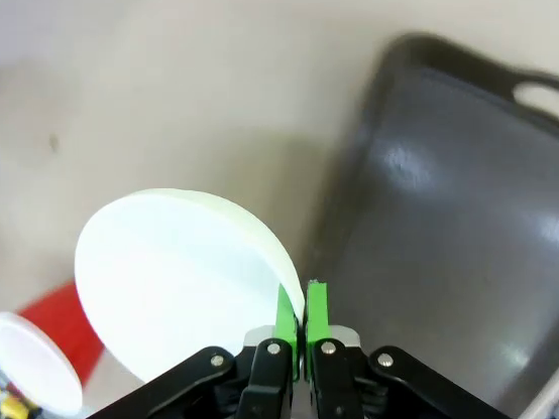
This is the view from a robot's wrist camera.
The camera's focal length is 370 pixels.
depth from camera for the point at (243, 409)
8 cm from the camera.
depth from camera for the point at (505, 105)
20 cm from the camera.
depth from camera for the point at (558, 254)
22 cm from the camera.
